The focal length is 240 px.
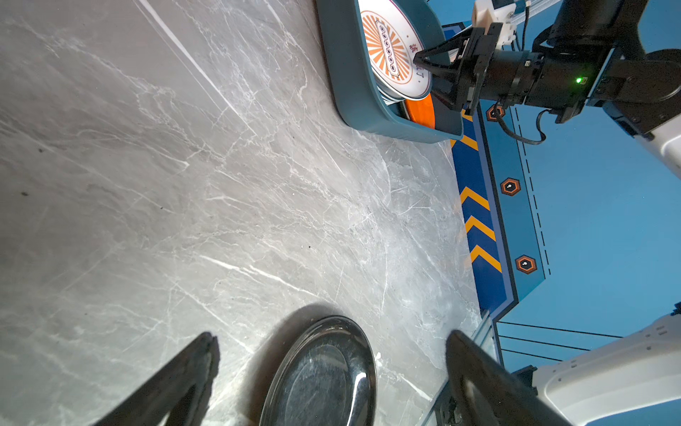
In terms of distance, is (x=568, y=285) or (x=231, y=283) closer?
(x=231, y=283)

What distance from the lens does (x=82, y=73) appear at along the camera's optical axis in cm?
14.9

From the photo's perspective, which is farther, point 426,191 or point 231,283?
point 426,191

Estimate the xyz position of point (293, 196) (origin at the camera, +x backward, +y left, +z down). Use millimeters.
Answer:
(-251, 41, -13)

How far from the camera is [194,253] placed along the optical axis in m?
0.178

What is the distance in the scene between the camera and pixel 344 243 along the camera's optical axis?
0.296 metres

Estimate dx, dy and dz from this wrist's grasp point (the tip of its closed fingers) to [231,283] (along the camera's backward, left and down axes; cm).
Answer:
(-10.0, 8.1, 0.6)

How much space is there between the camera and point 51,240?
130 millimetres

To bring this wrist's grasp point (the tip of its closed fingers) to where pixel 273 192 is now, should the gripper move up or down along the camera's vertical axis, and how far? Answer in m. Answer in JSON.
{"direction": "up", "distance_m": 0.066}

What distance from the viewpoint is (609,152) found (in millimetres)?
533

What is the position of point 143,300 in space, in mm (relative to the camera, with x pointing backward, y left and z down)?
(-154, 121, 55)

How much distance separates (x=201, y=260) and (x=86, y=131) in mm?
102

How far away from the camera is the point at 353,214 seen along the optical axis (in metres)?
0.318

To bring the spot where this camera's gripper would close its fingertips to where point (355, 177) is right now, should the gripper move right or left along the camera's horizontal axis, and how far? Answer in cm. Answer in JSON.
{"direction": "right", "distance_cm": 3.3}

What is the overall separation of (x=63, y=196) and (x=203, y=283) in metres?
0.093

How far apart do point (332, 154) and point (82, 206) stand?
0.231m

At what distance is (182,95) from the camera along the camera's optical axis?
0.189 metres

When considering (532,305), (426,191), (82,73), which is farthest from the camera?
(532,305)

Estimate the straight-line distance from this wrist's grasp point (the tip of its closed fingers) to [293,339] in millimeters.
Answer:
155

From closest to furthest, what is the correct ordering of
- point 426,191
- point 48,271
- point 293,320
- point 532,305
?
1. point 48,271
2. point 293,320
3. point 426,191
4. point 532,305

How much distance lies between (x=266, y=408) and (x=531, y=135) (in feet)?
2.579

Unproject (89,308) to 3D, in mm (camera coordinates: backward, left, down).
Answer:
(-136, 139, 53)

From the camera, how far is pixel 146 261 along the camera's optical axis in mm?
158

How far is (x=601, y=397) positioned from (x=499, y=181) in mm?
486

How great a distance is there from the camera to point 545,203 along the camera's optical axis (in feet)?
1.982

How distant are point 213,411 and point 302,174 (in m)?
0.203
